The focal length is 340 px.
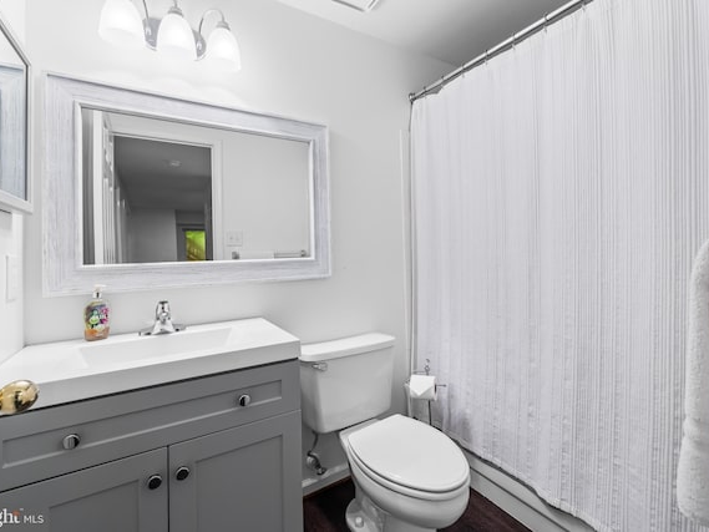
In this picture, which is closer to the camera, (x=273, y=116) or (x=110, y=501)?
(x=110, y=501)

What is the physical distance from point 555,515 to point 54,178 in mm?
2229

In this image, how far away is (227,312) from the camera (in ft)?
4.88

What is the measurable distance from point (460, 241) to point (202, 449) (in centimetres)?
136

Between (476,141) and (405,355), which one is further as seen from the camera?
(405,355)

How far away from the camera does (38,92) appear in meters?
1.18

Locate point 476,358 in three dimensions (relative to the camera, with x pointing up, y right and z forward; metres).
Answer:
(-0.44, 0.58, 1.59)

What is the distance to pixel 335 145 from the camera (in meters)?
1.76

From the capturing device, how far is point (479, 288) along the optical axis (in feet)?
5.19

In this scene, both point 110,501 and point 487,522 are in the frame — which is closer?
point 110,501

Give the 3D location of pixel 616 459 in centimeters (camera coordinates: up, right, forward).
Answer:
(-64, 87, 110)

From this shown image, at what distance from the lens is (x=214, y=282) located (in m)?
1.45

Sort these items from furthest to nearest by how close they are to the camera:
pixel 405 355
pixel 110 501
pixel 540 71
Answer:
1. pixel 405 355
2. pixel 540 71
3. pixel 110 501

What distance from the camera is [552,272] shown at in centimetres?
128

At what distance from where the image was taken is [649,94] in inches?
39.1

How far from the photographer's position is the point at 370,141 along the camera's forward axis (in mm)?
1869

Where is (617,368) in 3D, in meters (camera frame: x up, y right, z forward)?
(-0.34, 0.87, 1.10)

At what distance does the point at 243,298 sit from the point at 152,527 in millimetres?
821

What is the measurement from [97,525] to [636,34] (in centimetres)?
208

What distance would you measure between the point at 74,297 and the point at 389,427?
51.4 inches

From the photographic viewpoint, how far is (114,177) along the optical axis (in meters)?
1.30

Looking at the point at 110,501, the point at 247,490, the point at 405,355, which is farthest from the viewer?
the point at 405,355

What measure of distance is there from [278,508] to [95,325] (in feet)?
2.91
